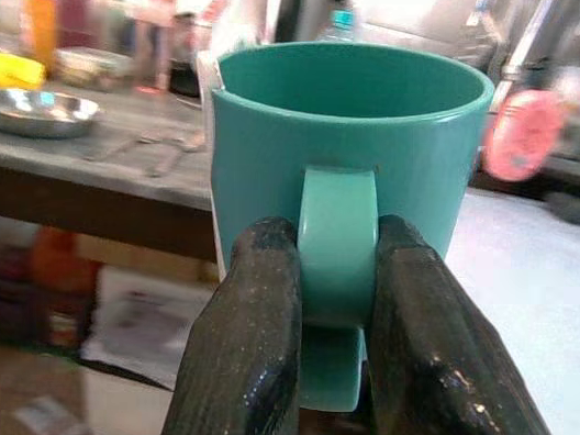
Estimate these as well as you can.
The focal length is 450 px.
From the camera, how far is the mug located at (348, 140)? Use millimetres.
89
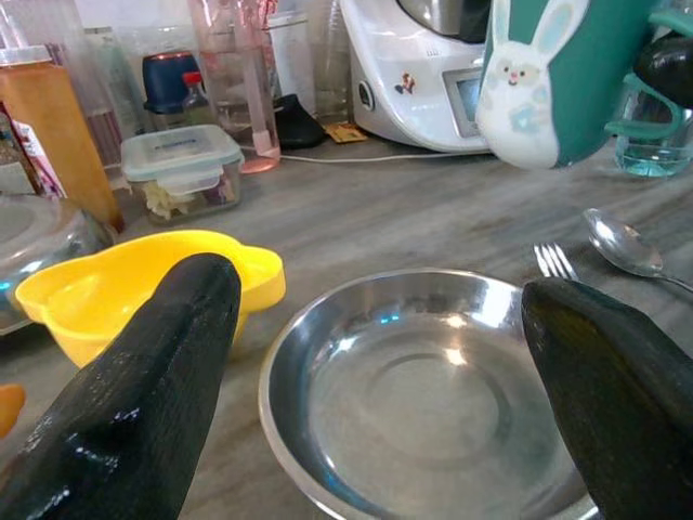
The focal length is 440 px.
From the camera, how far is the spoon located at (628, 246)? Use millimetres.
309
